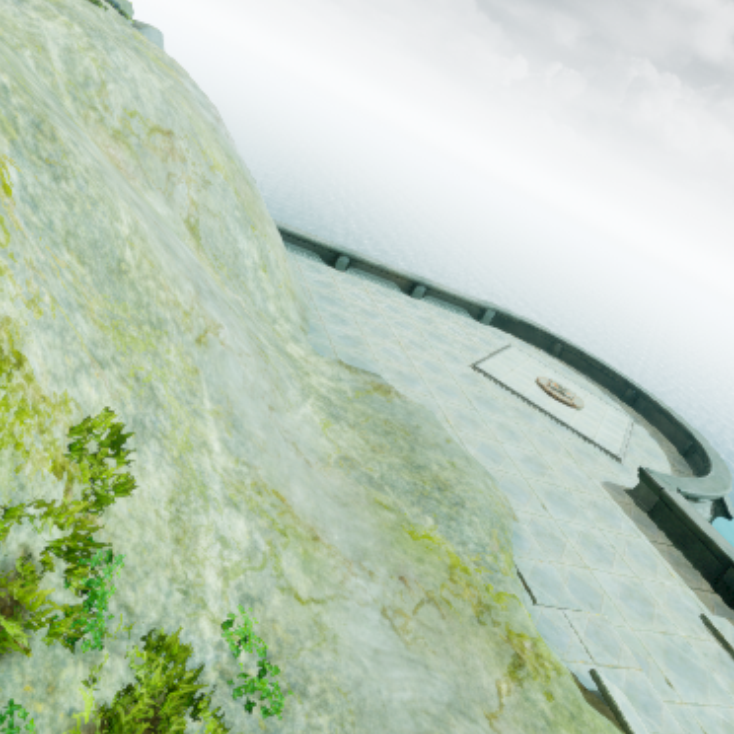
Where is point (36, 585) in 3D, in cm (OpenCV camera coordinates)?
(-287, 185, 571)

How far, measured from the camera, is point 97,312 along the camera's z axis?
7.58 m

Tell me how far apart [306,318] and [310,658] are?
12118mm

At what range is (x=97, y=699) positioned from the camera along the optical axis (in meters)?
5.95

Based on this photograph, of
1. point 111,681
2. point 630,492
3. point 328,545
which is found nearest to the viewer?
point 111,681

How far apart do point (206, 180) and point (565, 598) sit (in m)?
12.3

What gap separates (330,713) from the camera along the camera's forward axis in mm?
7307

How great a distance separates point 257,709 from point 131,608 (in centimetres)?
167

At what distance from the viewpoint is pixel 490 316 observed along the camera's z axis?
2833 centimetres

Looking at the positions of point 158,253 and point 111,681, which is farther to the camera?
point 158,253

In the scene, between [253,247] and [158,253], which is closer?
[158,253]

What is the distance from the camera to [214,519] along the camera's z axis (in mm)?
8084

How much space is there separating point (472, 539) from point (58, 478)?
25.2 feet

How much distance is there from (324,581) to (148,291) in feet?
15.7

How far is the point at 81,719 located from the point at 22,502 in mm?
1917

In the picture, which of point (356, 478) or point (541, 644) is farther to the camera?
point (356, 478)

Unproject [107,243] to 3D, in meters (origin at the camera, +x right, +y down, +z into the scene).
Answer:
(-3.55, -1.73, 8.51)

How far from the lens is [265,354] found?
41.0 feet

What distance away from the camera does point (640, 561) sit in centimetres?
1528

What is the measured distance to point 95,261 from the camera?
8.07 metres

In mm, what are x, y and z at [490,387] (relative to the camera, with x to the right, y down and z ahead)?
(4102, 566, 21213)

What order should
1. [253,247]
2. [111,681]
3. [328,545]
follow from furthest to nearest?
[253,247], [328,545], [111,681]

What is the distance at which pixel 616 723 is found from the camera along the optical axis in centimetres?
946
